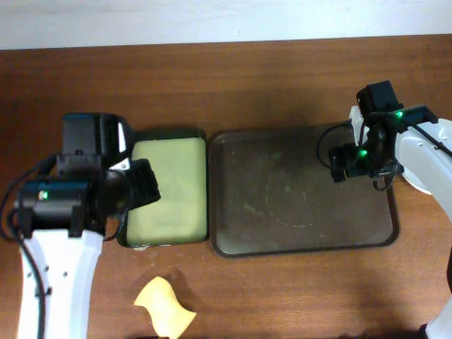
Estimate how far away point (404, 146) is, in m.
0.602
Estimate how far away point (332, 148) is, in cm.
81.8
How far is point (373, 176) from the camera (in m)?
0.814
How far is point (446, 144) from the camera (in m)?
0.572
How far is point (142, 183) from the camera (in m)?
0.614
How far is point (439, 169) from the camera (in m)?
0.538
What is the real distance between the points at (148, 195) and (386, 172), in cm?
43.3
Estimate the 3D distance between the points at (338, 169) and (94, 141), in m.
0.455
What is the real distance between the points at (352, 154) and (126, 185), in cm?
41.4
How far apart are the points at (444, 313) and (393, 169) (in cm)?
28.3
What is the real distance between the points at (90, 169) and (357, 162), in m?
0.474
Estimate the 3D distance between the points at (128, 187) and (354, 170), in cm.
40.6
